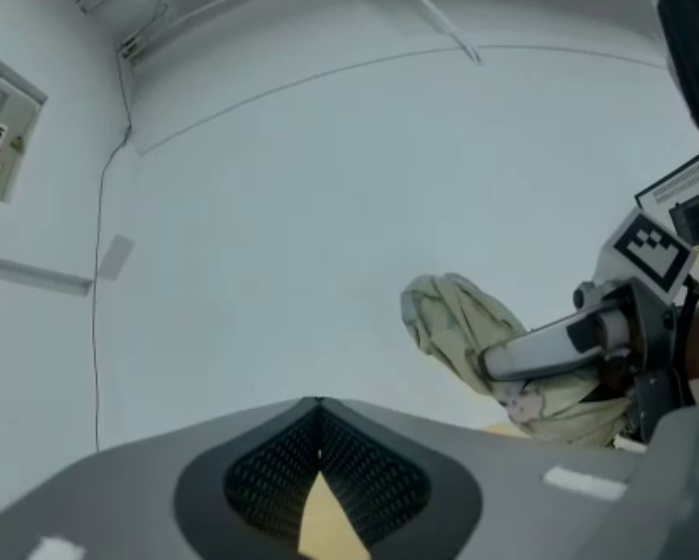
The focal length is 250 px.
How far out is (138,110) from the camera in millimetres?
985

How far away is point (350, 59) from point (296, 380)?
4.374 ft

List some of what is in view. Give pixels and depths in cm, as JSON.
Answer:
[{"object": "umbrella", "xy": [457, 325], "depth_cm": 19.8}]

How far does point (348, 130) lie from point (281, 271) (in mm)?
584

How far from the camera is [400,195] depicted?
804 millimetres

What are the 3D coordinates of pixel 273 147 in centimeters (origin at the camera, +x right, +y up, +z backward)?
(-28.7, 51.9, -87.8)

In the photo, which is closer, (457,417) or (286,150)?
(457,417)

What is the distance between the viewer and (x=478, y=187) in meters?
0.787

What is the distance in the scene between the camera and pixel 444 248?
763 mm

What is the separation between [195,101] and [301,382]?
4.492 ft

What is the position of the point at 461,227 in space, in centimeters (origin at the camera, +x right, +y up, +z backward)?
(35.5, 16.2, -76.9)

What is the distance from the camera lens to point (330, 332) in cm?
74.8

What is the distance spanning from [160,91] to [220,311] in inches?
53.92

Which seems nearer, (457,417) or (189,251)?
(457,417)

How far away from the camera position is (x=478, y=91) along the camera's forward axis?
857mm

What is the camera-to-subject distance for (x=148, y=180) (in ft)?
2.976

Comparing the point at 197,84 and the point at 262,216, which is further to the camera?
the point at 197,84

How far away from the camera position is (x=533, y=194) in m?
0.766
